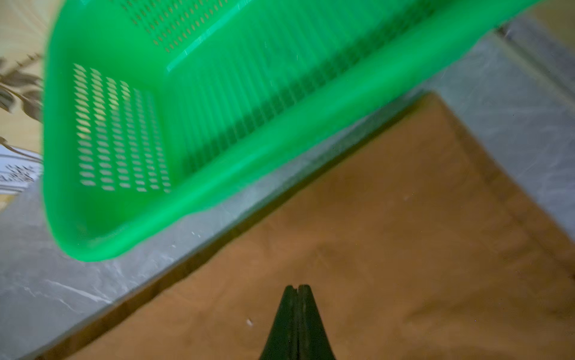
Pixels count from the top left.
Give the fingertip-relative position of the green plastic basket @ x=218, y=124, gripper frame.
Looks like 8.5 cm to the left, 4.0 cm up and 16.6 cm forward.
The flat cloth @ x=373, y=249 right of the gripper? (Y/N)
Y.
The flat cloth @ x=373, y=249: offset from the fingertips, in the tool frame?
The hand-frame displacement from the fingertips to the flat cloth @ x=373, y=249 is 6.4 cm to the right, 3.1 cm down and 6.1 cm forward.
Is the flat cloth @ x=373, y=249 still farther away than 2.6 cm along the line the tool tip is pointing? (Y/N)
Y.
